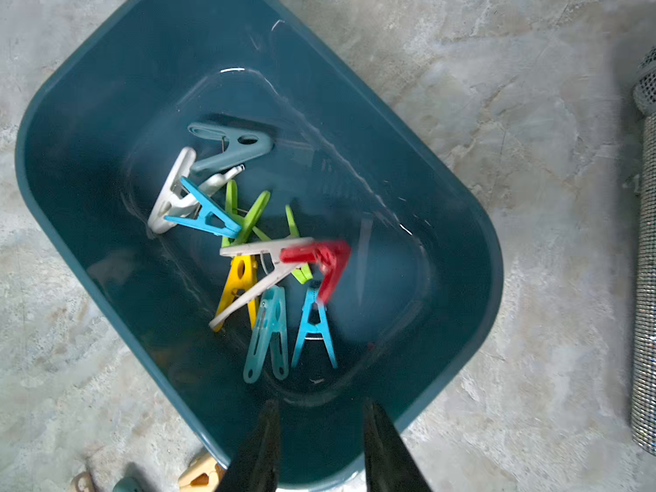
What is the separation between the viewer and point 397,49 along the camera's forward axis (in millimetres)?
215

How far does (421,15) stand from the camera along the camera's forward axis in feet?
0.714

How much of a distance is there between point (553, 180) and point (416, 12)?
0.474 ft

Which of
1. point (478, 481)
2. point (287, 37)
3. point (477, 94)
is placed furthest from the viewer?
point (477, 94)

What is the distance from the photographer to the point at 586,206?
20.4 cm

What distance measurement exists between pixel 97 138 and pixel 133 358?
14.3cm

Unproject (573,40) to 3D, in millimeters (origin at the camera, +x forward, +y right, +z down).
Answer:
(215, 168, -132)

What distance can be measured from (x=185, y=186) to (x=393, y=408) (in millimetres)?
171

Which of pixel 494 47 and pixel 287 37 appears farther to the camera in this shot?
pixel 494 47

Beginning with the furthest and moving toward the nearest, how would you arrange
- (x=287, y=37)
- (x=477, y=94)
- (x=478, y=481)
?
(x=477, y=94) > (x=478, y=481) > (x=287, y=37)

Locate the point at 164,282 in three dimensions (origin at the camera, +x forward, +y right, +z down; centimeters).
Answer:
(18.7, -10.7, 2.2)

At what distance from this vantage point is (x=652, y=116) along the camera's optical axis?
187 mm

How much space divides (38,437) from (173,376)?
0.482 feet

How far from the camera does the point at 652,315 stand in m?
0.174

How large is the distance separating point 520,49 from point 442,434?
24.7cm

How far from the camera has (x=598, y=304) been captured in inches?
7.79

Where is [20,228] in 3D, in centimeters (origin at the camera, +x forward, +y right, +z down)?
(20.4, -22.5, -1.2)

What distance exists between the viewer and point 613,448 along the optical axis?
0.622ft

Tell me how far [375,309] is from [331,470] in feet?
0.290

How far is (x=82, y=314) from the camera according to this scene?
0.198 meters

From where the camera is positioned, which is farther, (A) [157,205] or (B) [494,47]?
(B) [494,47]

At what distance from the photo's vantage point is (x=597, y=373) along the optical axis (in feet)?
0.636

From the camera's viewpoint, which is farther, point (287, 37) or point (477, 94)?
point (477, 94)
